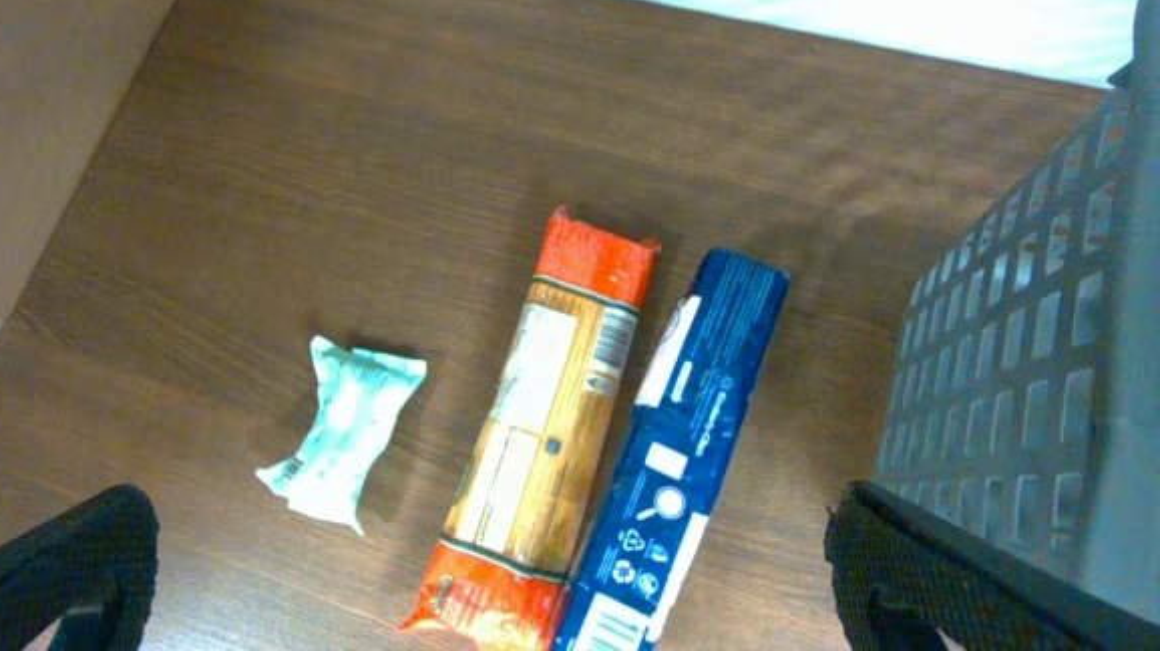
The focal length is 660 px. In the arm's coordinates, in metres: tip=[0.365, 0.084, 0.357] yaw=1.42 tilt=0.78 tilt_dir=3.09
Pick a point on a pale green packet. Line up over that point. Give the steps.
Pale green packet: at (366, 380)
Going straight down, the gripper lands at: (568, 507)
Error right in the image ≈ -0.137 m
Error up in the image ≈ 0.081 m
Image right, in the arm's axes = (cos(yaw), sin(yaw)) = (cos(1.42), sin(1.42)) = (0.150, 0.989)
Image up, in the arm's axes = (-sin(yaw), cos(yaw)) = (-0.989, 0.150)
Move = error right * image right + error up * image up = -0.137 * (0.150, 0.989) + 0.081 * (-0.989, 0.150) = (-0.101, -0.123) m
New position = tip + move = (0.365, 0.084) + (-0.101, -0.123) = (0.264, -0.039) m
Distance to move = sqrt((-0.101)^2 + (-0.123)^2) = 0.159 m
Lined up before moving (within 0.02 m)? 0.159 >= 0.02, so no
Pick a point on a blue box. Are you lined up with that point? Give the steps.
Blue box: at (702, 372)
Going straight down, the gripper lands at: (568, 507)
Error right in the image ≈ 0.082 m
Error up in the image ≈ 0.077 m
Image right, in the arm's axes = (cos(yaw), sin(yaw)) = (cos(1.42), sin(1.42)) = (0.150, 0.989)
Image up, in the arm's axes = (-sin(yaw), cos(yaw)) = (-0.989, 0.150)
Move = error right * image right + error up * image up = 0.082 * (0.150, 0.989) + 0.077 * (-0.989, 0.150) = (-0.064, 0.093) m
New position = tip + move = (0.365, 0.084) + (-0.064, 0.093) = (0.301, 0.177) m
Distance to move = sqrt((-0.064)^2 + 0.093^2) = 0.113 m
Lined up (within 0.02 m)? 0.113 >= 0.02, so no
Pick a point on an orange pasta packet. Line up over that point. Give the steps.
Orange pasta packet: at (505, 547)
Going straight down, the gripper lands at: (568, 507)
Error right in the image ≈ -0.039 m
Error up in the image ≈ -0.024 m
Image right, in the arm's axes = (cos(yaw), sin(yaw)) = (cos(1.42), sin(1.42)) = (0.150, 0.989)
Image up, in the arm's axes = (-sin(yaw), cos(yaw)) = (-0.989, 0.150)
Move = error right * image right + error up * image up = -0.039 * (0.150, 0.989) + (-0.024) * (-0.989, 0.150) = (0.018, -0.042) m
New position = tip + move = (0.365, 0.084) + (0.018, -0.042) = (0.383, 0.042) m
Distance to move = sqrt(0.018^2 + (-0.042)^2) = 0.046 m
Lined up before moving (within 0.02 m)? 0.046 >= 0.02, so no
